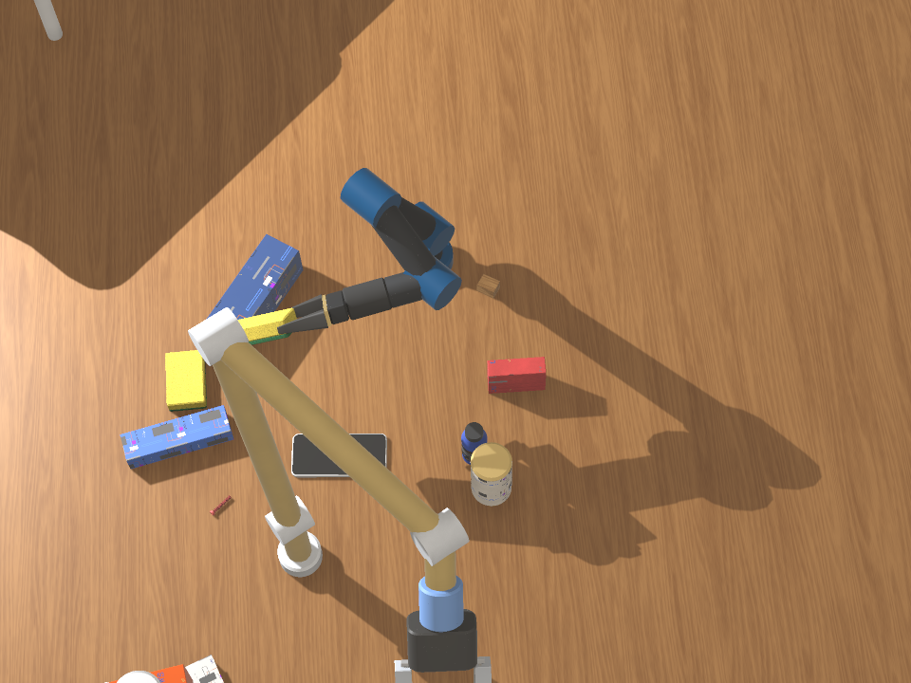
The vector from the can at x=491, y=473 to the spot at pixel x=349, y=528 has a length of 0.26 m.
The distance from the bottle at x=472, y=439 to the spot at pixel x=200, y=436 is 0.45 m.
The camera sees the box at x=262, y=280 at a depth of 3.05 m.
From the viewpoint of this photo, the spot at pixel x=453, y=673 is 2.84 m away.
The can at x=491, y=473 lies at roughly 2.85 m from the camera.
